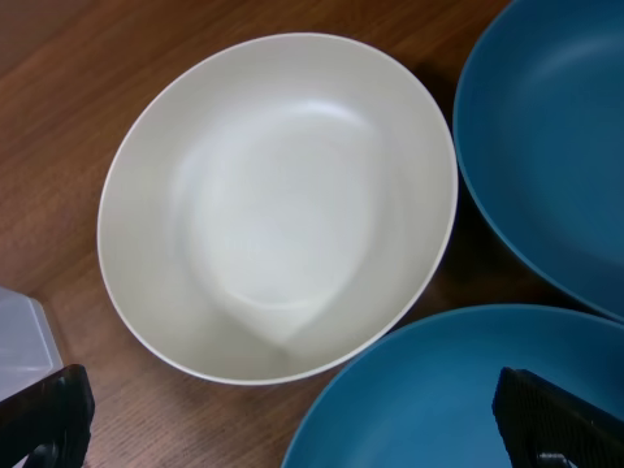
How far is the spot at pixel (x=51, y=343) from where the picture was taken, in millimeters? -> Looks like 278 mm.
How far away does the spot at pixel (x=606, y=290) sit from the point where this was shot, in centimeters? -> It's roughly 20.3 cm from the lens.
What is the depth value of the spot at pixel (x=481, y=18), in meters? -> Estimated at 0.286 m.
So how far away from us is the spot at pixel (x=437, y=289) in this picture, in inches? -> 9.2 in, roughly.
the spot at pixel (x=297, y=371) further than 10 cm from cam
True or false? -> true
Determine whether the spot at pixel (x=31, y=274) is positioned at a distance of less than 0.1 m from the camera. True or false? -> false
